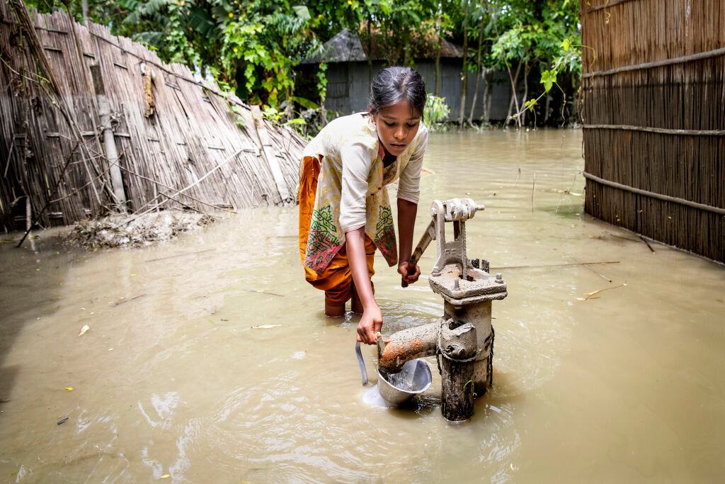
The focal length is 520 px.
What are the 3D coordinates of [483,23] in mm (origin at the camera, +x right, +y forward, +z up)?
(3528, 15094, 6356)

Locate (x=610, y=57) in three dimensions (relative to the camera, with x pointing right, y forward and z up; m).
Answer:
(1.97, 4.12, 1.46)

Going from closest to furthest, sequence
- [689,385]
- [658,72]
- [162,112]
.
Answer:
1. [689,385]
2. [658,72]
3. [162,112]

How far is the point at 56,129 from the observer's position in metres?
4.66

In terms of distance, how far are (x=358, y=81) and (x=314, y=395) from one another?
1549 centimetres

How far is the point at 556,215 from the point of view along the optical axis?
4719mm

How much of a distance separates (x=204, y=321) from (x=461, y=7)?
14977 mm

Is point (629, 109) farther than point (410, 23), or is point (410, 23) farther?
point (410, 23)

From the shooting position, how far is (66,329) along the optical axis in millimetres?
2762

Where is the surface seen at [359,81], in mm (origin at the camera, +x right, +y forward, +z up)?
(-101, 16484, 5099)

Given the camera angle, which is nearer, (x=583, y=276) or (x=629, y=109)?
(x=583, y=276)

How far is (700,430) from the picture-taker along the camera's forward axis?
176 cm

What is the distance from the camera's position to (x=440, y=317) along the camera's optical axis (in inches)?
110

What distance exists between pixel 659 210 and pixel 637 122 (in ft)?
2.25

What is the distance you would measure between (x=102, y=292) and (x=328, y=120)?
10569 mm

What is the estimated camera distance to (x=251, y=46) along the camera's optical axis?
925 cm

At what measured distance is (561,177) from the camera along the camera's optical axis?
6516mm

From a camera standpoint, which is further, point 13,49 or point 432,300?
point 13,49

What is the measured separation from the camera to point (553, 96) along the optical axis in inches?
623

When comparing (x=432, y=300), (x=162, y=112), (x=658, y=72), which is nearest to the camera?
(x=432, y=300)

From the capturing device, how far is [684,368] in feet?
7.00

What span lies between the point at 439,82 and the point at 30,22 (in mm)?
14025

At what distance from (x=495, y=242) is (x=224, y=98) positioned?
3.55 meters
